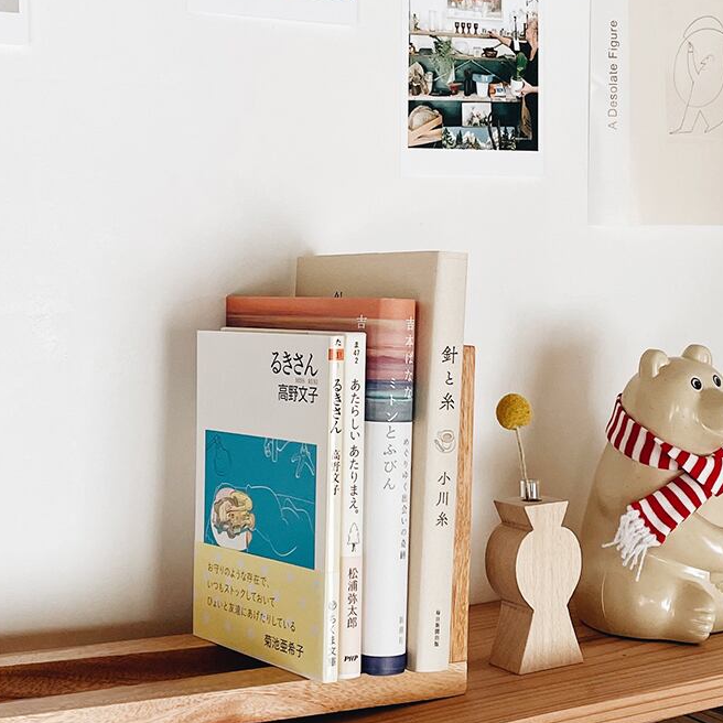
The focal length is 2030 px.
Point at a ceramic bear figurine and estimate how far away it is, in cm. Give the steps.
Location: (676, 513)
Edge pixels: (672, 360), (678, 639)
Span in pixels = √((678 - 672)² + (639 - 360)²) = 279 px
Actual span ≈ 14.2 cm
Depth = focal length · actual span / span in pixels = 2030 · 14.2 / 279 = 103.3 cm
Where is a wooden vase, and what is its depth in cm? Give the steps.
Location: (532, 585)
Edge pixels: (531, 503), (536, 672)
Span in pixels = √((536 - 531)² + (672 - 503)²) = 169 px
Actual span ≈ 8.2 cm
Depth = focal length · actual span / span in pixels = 2030 · 8.2 / 169 = 98.5 cm
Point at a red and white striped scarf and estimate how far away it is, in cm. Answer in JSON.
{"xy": [673, 492], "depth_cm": 102.5}
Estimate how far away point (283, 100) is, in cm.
103.9
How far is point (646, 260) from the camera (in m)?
1.179
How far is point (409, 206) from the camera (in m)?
1.082
